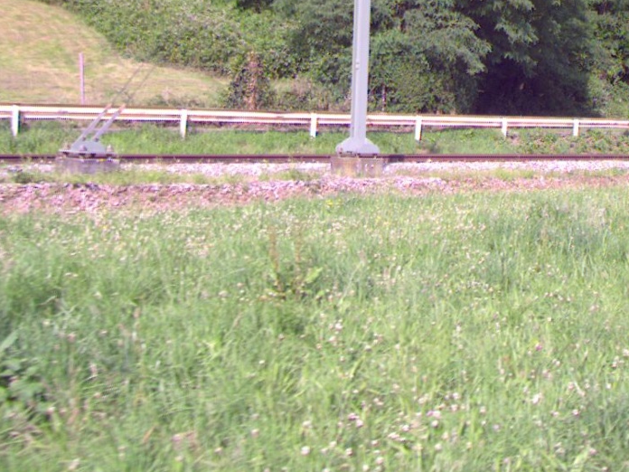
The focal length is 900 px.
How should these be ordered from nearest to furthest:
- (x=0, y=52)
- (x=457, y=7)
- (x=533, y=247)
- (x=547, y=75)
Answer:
(x=533, y=247) → (x=0, y=52) → (x=457, y=7) → (x=547, y=75)

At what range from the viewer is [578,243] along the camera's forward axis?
849 cm

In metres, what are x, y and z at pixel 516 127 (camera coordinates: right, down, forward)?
(7.96, -4.04, 34.60)

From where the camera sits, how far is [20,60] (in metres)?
31.4

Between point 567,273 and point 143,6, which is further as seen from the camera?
point 143,6

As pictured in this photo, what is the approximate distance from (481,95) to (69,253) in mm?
34498

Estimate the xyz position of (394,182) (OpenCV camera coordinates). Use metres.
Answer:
(1.33, -0.85, 14.71)

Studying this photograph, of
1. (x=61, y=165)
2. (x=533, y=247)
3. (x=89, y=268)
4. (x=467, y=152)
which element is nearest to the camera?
(x=89, y=268)

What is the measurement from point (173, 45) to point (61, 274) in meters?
28.8

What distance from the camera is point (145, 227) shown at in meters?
8.36

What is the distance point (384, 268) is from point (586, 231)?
2.33 meters

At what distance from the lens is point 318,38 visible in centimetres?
3398

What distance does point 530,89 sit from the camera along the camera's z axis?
1567 inches

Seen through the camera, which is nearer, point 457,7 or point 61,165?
point 61,165

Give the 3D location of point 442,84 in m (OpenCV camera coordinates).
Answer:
(4.76, -5.37, 32.67)

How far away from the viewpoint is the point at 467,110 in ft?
113

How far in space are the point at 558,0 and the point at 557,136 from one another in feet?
15.7

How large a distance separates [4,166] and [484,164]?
10256 millimetres

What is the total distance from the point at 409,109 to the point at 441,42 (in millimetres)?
3387

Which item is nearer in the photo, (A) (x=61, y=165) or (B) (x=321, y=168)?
(A) (x=61, y=165)

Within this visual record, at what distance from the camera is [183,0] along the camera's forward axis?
37.8 meters

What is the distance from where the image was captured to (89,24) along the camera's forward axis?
37319mm

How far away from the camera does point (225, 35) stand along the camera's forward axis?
34029 millimetres
